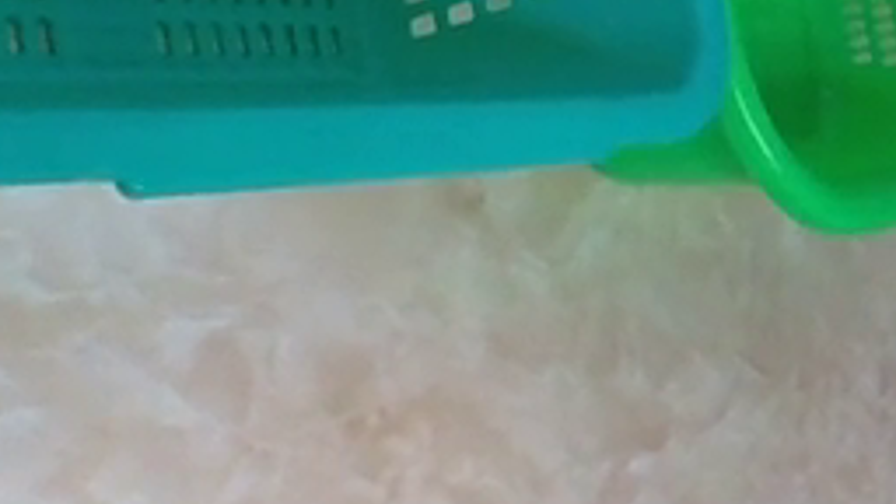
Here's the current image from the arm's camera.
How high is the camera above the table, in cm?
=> 30.7 centimeters.
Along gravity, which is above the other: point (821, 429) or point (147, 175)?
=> Point (147, 175).
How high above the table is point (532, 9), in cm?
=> 5.8 centimeters.
